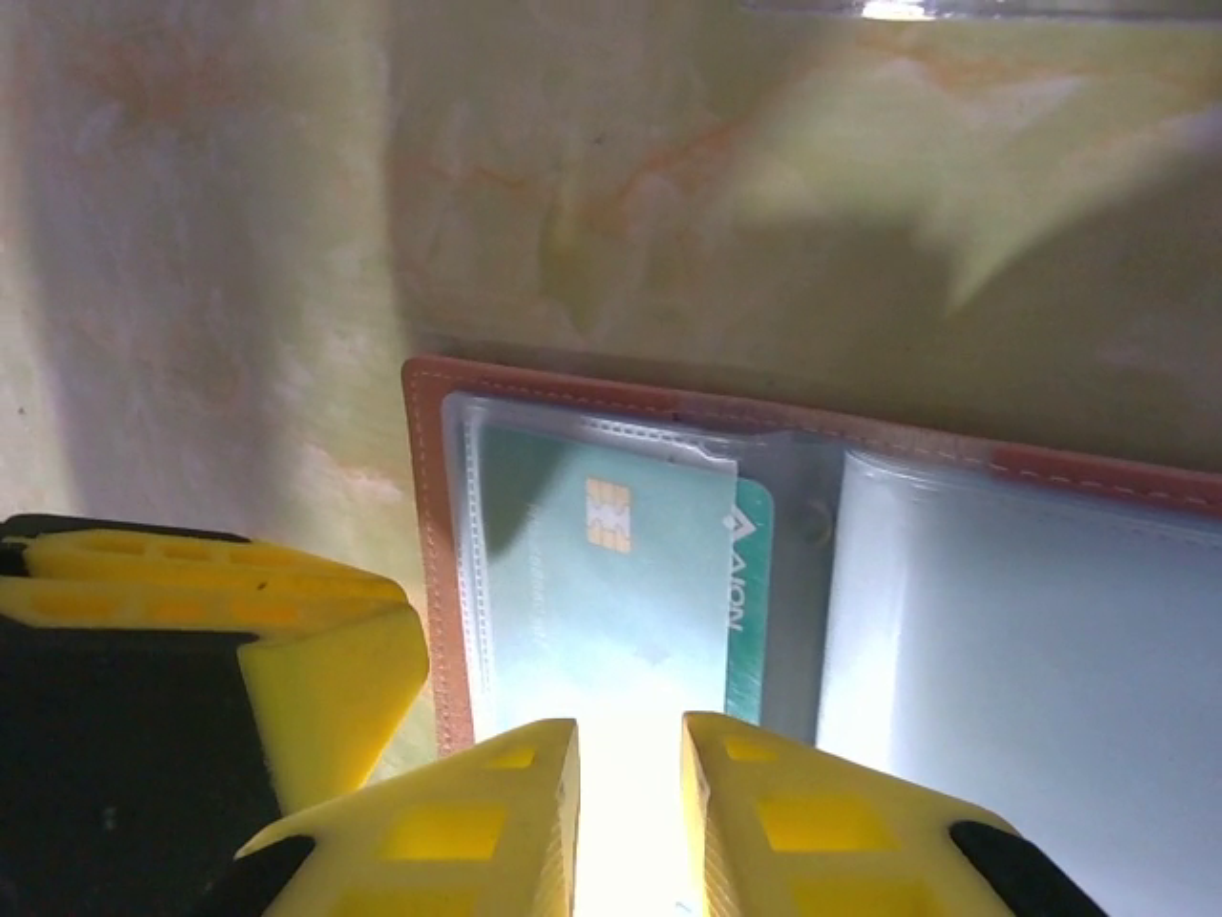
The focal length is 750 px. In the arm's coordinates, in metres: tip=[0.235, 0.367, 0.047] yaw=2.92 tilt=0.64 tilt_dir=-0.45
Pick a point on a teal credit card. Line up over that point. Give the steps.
Teal credit card: at (592, 574)
Spot straight below the gripper: (731, 655)
Gap right in the picture ~ -0.027 m
Gap up in the picture ~ 0.006 m
Picture right, in the arm's axes = (cos(yaw), sin(yaw)) = (cos(2.92), sin(2.92)) = (-0.976, 0.220)
Picture up, in the arm's axes = (-sin(yaw), cos(yaw)) = (-0.220, -0.976)
Move = gap right * picture right + gap up * picture up = -0.027 * (-0.976, 0.220) + 0.006 * (-0.220, -0.976) = (0.025, -0.012) m
Goal = tip + move = (0.235, 0.367) + (0.025, -0.012) = (0.260, 0.355) m
Distance to move = sqrt(0.025**2 + (-0.012)**2) = 0.028 m
Lined up before the move (within 0.02 m)? 0.028 >= 0.02, so no
